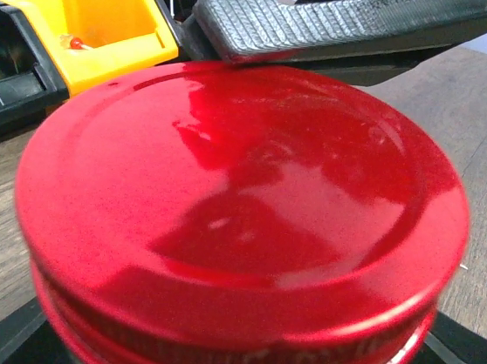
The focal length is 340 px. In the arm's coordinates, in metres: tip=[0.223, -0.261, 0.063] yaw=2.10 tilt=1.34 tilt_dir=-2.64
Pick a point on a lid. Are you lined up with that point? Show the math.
Lid: pixel (220, 206)
Where the gripper would land if it went straight down: (223, 282)
Offset right in the picture ≈ -0.006 m
Offset up in the picture ≈ -0.018 m, ignoring height (the point only appears above the landing spot because of the viewpoint)
Picture right, in the arm's axes = (cos(yaw), sin(yaw)) = (cos(2.10), sin(2.10)) = (-0.505, 0.863)
Picture up, in the arm's axes = (-sin(yaw), cos(yaw)) = (-0.863, -0.505)
Move = offset right * picture right + offset up * picture up = -0.006 * (-0.505, 0.863) + (-0.018) * (-0.863, -0.505) = (0.019, 0.004) m
New position = tip + move = (0.223, -0.261) + (0.019, 0.004) = (0.242, -0.257) m
Length of the move = sqrt(0.019^2 + 0.004^2) = 0.019 m
Lined up (within 0.02 m)? 0.019 < 0.02, so yes
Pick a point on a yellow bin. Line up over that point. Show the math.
Yellow bin: pixel (117, 19)
Where the gripper would land if it went straight down: (223, 282)
Offset right in the picture ≈ -0.104 m
Offset up in the picture ≈ 0.316 m
Picture right, in the arm's axes = (cos(yaw), sin(yaw)) = (cos(2.10), sin(2.10)) = (-0.505, 0.863)
Picture up, in the arm's axes = (-sin(yaw), cos(yaw)) = (-0.863, -0.505)
Move = offset right * picture right + offset up * picture up = -0.104 * (-0.505, 0.863) + 0.316 * (-0.863, -0.505) = (-0.220, -0.249) m
New position = tip + move = (0.223, -0.261) + (-0.220, -0.249) = (0.003, -0.510) m
Length of the move = sqrt((-0.220)^2 + (-0.249)^2) = 0.332 m
Already lined up (within 0.02 m)? 0.332 >= 0.02, so no
